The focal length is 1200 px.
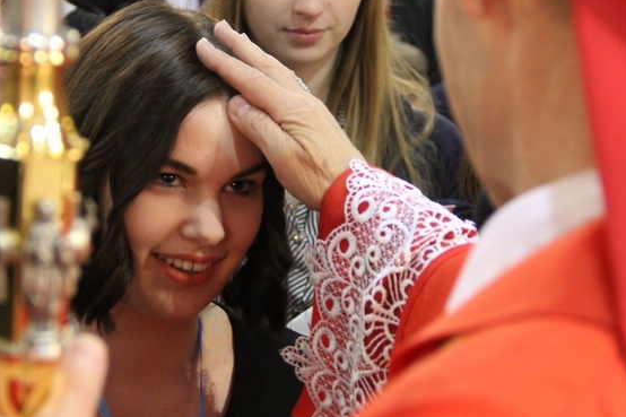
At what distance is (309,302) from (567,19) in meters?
1.77

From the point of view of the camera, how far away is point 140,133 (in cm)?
206

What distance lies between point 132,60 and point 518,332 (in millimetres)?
1397

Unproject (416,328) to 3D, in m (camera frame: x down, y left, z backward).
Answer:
(0.16, -0.14, -1.66)

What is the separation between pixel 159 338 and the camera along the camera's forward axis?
222 cm

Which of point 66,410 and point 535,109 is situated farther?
point 535,109

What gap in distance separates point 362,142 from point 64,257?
7.35 feet

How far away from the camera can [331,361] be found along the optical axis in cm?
186

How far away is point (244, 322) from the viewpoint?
94.8 inches

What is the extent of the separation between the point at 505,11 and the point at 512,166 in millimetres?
132

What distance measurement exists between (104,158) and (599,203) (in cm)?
128

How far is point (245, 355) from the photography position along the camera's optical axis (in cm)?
232

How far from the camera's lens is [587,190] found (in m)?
0.95

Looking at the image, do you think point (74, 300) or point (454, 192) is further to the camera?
point (454, 192)

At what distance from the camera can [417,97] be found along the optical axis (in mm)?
3268

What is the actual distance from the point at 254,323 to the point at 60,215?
1.67 m

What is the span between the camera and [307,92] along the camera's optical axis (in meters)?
2.10

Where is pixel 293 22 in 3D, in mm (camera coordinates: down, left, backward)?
(-464, 49, -2993)

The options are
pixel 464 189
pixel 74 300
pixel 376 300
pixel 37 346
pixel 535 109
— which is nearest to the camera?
pixel 37 346

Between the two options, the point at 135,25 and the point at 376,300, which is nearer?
the point at 376,300

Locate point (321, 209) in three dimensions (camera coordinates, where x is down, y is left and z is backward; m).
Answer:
(0.00, -0.01, -1.91)

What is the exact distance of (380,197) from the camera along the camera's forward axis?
182 centimetres

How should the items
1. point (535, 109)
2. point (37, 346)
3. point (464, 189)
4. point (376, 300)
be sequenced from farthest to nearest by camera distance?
point (464, 189) → point (376, 300) → point (535, 109) → point (37, 346)
